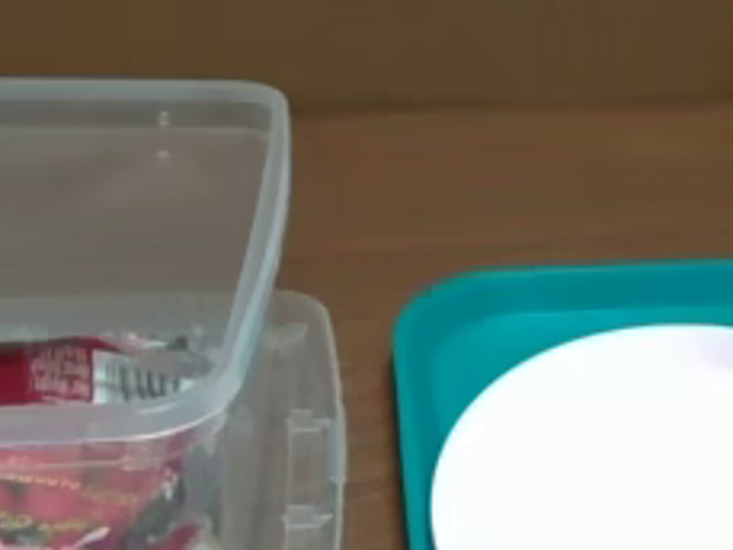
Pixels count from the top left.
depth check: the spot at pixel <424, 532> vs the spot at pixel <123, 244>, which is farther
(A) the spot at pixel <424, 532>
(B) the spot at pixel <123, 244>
(B)
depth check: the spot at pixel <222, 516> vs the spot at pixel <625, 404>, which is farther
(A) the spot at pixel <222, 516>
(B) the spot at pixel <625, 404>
(B)
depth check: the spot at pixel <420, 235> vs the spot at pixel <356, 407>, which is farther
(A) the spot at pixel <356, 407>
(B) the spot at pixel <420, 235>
(B)
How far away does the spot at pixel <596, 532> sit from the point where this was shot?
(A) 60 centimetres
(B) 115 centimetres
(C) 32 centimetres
(C)
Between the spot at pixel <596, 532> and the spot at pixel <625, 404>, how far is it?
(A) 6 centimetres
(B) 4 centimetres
(A)
